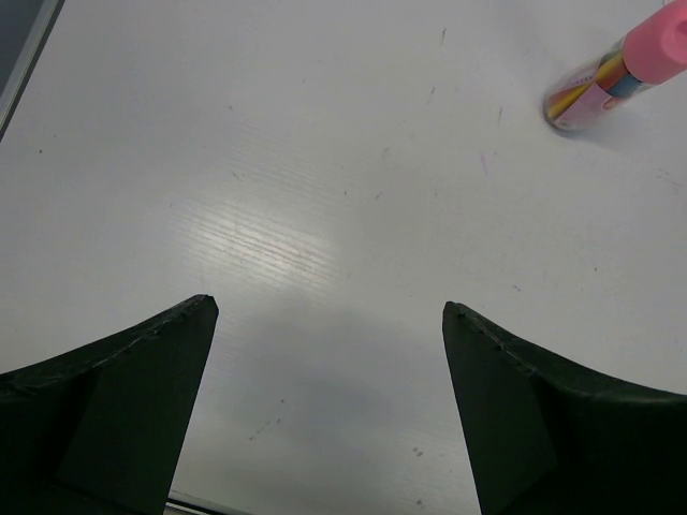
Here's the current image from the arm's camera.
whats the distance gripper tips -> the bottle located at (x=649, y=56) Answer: ~277 millimetres
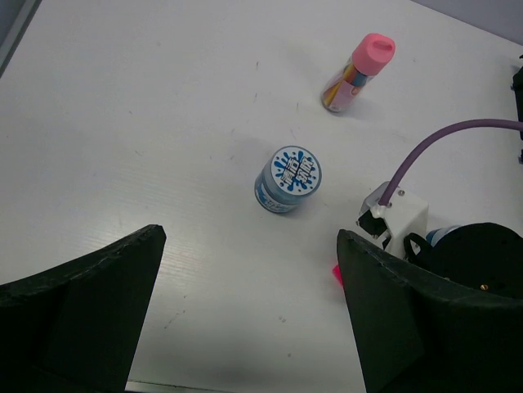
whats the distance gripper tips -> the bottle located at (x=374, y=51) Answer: ~324 millimetres
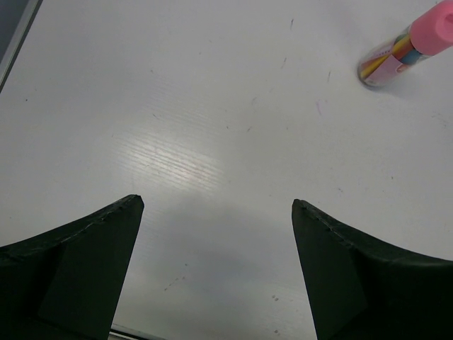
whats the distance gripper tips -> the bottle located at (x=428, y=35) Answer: ~277 millimetres
